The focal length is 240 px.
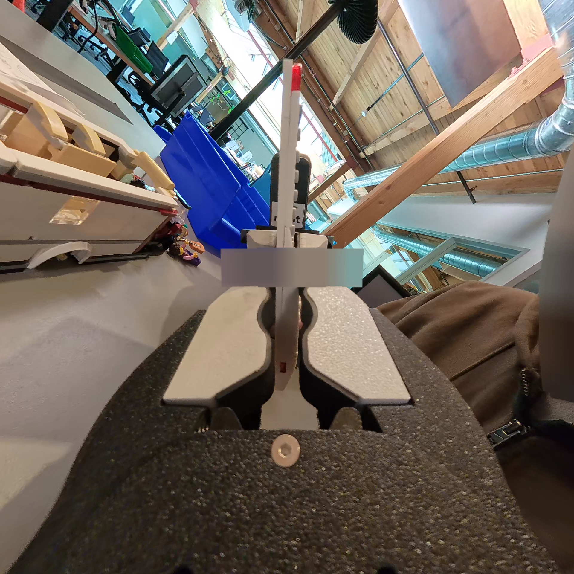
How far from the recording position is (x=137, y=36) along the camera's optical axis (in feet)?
11.792

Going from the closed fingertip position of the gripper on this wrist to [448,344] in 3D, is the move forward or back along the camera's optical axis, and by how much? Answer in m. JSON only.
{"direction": "forward", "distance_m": 0.182}

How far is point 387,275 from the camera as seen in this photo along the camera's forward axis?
85.6 centimetres

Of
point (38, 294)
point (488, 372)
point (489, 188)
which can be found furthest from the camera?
point (489, 188)

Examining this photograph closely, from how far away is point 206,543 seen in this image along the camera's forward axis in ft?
0.127

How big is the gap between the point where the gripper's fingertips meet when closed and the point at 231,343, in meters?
0.073

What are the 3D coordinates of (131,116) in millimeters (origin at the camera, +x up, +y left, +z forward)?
(363, 330, 513)

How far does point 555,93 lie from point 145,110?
4674mm

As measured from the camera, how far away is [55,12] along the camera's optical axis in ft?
1.503

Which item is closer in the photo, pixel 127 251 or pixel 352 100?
pixel 127 251

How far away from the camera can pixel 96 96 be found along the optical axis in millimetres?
415

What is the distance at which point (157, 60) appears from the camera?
338.5 cm

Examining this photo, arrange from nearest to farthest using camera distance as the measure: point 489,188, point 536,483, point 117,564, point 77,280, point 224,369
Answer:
point 117,564
point 224,369
point 77,280
point 536,483
point 489,188

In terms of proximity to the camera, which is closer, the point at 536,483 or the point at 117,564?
the point at 117,564

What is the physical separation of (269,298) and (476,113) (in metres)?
2.273

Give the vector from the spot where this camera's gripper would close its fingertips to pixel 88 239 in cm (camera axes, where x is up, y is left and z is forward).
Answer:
(2.0, 12.1, 0.4)

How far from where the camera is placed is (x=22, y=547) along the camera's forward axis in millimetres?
77

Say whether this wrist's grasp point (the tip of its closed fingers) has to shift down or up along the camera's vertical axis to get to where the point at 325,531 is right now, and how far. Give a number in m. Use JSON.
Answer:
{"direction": "down", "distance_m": 0.050}

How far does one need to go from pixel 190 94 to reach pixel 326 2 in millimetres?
3831

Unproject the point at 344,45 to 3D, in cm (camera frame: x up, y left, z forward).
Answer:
(394.1, -94.6, 393.6)

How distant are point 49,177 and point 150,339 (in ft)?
0.362

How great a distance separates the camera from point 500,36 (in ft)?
5.327

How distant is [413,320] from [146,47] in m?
5.474

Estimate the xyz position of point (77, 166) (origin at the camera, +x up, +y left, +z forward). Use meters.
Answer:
(0.070, 0.122, 0.140)

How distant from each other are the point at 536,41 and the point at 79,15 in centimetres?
287.0

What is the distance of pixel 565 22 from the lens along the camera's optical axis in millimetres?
1194

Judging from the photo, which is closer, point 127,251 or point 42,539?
point 42,539
